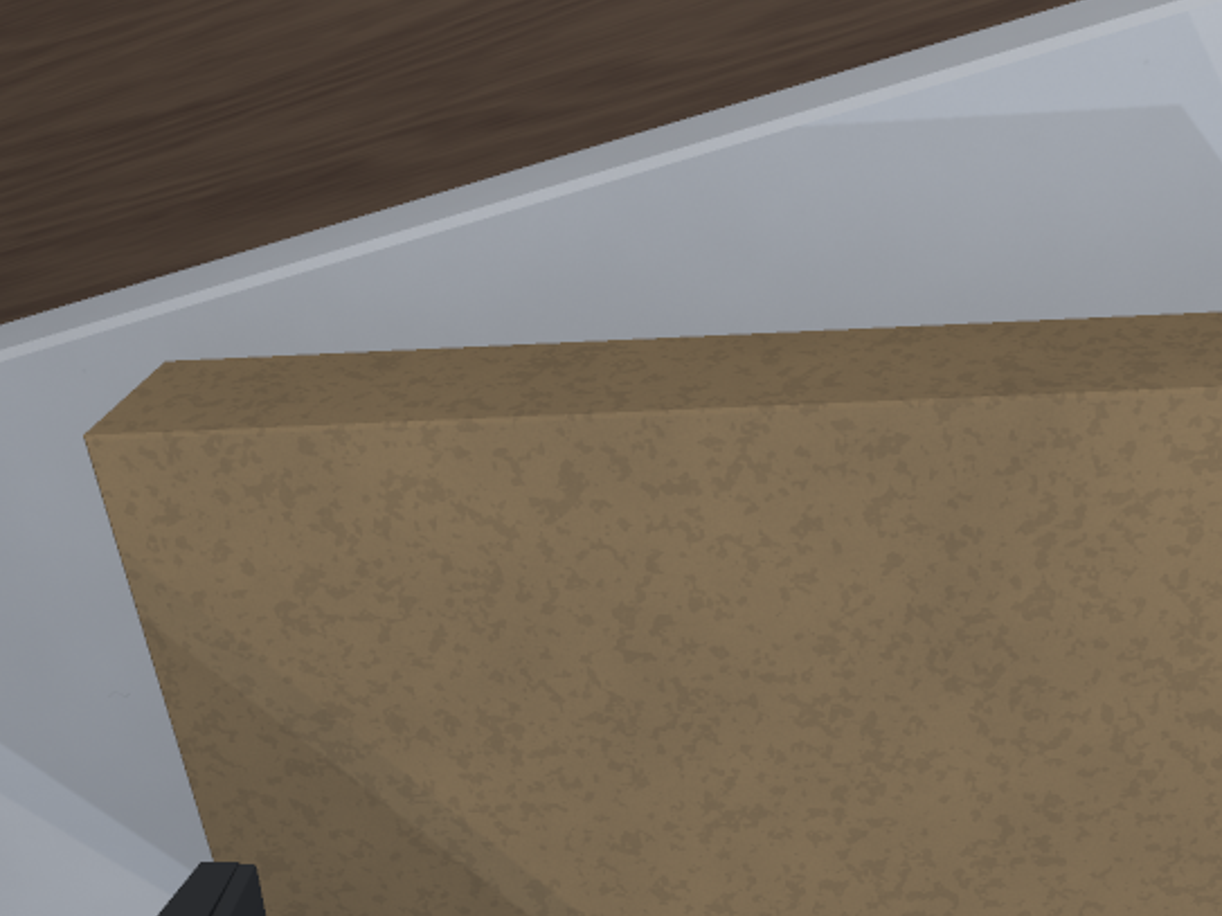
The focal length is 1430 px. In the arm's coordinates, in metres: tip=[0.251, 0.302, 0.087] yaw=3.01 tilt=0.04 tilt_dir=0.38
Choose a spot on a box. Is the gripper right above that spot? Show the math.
Box: pixel (766, 633)
Spot straight below the gripper: (829, 281)
Offset right in the picture: about -0.011 m
Offset up in the picture: about -0.061 m
Picture right, in the arm's axes = (cos(yaw), sin(yaw)) = (cos(3.01), sin(3.01)) = (-0.991, 0.131)
Picture up, in the arm's axes = (-sin(yaw), cos(yaw)) = (-0.131, -0.991)
Move = offset right * picture right + offset up * picture up = -0.011 * (-0.991, 0.131) + (-0.061) * (-0.131, -0.991) = (0.019, 0.059) m
Goal = tip + move = (0.251, 0.302) + (0.019, 0.059) = (0.270, 0.361) m
Length of the move = sqrt(0.019^2 + 0.059^2) = 0.062 m
Lined up (within 0.02 m)? 0.062 >= 0.02, so no
